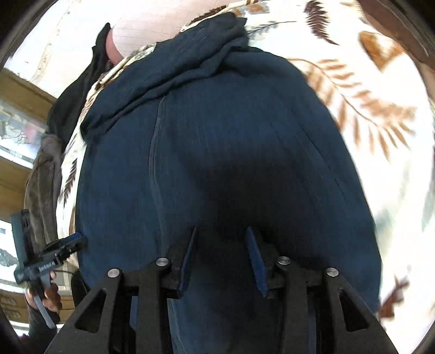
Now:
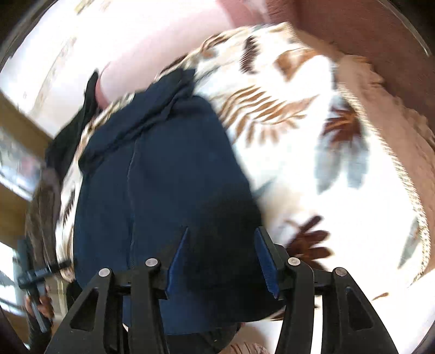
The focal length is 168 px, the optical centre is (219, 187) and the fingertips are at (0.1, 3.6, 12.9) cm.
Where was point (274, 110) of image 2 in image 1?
[375, 106]
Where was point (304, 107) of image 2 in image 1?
[405, 116]
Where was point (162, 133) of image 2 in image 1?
[205, 94]
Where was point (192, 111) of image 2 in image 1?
[259, 70]
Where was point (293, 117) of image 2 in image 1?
[402, 127]
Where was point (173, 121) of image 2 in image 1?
[222, 79]
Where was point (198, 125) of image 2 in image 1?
[273, 91]
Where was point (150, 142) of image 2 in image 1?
[184, 104]
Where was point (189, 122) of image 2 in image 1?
[255, 84]
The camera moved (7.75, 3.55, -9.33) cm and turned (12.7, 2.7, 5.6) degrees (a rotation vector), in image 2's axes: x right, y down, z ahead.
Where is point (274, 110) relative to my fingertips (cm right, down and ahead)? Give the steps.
In image 1: (375, 106)
Lens distortion: too large to triangulate
Depth ≈ 22.8 cm
Right of the camera ≈ 8.3 cm
Down from the camera ≈ -11.7 cm
Offset = (right, down, depth) - fingertips = (8.3, -11.7, 22.8) - (0.1, 3.6, 12.9) = (8.2, -15.3, 9.9) cm
Between the fingers? no
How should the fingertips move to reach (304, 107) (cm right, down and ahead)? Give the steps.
In image 1: (405, 116)
Lens distortion: too large to triangulate
Depth ≈ 20.6 cm
Right of the camera ≈ 12.6 cm
Down from the camera ≈ -11.7 cm
Offset = (right, down, depth) - fingertips = (12.6, -11.7, 20.6) - (0.1, 3.6, 12.9) = (12.5, -15.3, 7.7) cm
Between the fingers? no
